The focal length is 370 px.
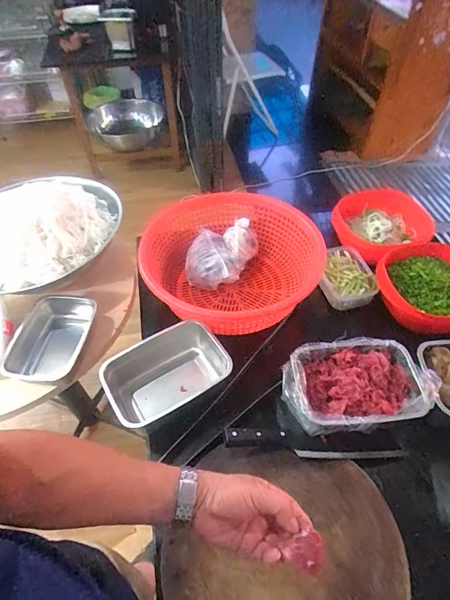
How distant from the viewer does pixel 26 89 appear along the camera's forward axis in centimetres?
202.8

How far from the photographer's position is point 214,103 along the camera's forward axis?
1914 millimetres

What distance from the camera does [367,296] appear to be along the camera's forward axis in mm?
794

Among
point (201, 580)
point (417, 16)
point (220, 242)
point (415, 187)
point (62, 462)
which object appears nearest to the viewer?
point (62, 462)

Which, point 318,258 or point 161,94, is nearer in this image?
point 318,258

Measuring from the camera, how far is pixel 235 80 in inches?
81.33

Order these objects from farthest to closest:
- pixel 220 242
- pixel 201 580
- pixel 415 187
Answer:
pixel 415 187, pixel 220 242, pixel 201 580

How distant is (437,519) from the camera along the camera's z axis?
1.993 feet

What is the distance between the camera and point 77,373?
689mm

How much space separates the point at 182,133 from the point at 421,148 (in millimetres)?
1421

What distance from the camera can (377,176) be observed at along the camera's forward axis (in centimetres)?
222.6

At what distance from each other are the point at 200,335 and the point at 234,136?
2.332 metres

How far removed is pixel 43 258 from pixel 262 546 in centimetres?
60.5

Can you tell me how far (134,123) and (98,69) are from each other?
0.318m

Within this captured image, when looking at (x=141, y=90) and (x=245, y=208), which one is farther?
(x=141, y=90)

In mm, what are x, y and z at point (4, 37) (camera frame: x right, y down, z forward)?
(-1039, -1240, 1763)

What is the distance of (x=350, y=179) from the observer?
2.244 m

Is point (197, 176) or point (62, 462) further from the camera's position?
point (197, 176)

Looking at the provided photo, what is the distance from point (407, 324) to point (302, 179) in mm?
1653

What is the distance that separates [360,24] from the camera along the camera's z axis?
1.950m

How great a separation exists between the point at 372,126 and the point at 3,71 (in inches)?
77.53

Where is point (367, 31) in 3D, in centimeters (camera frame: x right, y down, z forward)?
(74.4, -140.3, 195.0)

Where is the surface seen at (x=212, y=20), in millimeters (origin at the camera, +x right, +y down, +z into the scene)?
(-52, -1132, 1511)
